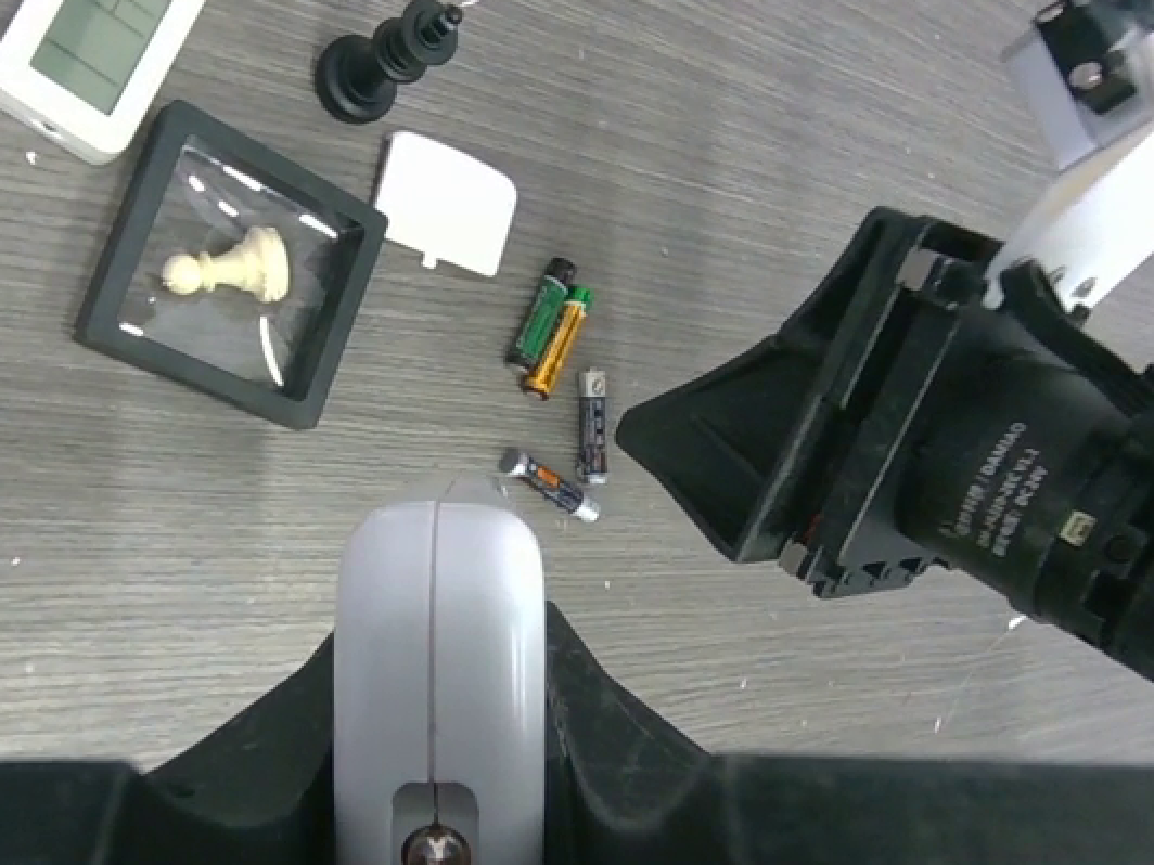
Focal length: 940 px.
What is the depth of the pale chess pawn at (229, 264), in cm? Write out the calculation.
Physical size ≈ 3.3 cm
Opposite edges: (165, 264), (289, 264)
Size in the image = 289 - 165 = 124 px
Depth = focal length · physical size / size in the image = 940 · 3.3 / 124 = 25.0 cm
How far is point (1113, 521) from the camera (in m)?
0.197
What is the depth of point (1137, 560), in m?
0.194
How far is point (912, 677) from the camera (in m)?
0.480
